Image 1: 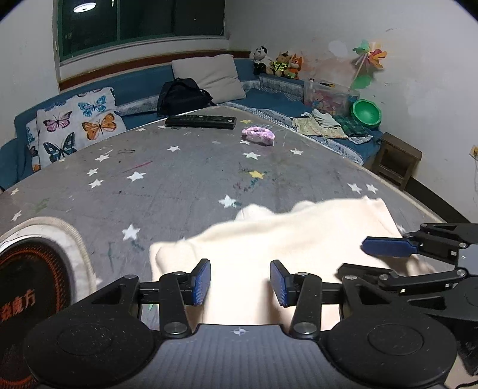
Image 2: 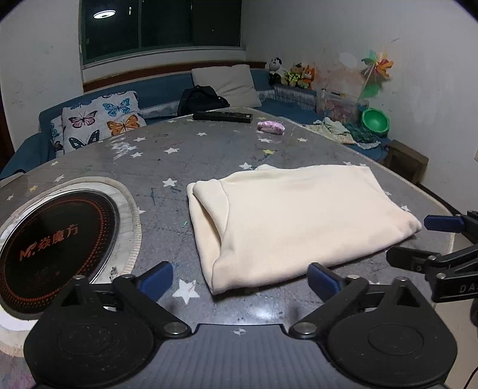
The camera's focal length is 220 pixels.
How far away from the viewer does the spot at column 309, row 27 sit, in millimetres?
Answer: 1602 millimetres
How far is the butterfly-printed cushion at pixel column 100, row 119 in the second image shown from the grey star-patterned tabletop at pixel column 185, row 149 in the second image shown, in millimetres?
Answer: 1212 millimetres
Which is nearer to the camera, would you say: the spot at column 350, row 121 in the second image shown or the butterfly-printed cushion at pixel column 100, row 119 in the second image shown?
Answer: The butterfly-printed cushion at pixel column 100, row 119 in the second image shown
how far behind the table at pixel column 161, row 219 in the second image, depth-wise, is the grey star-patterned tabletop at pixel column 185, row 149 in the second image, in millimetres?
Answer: 158 millimetres
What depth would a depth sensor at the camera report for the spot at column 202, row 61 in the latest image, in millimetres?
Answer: 2111 millimetres
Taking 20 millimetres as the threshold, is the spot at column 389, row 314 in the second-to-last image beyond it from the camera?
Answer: Yes
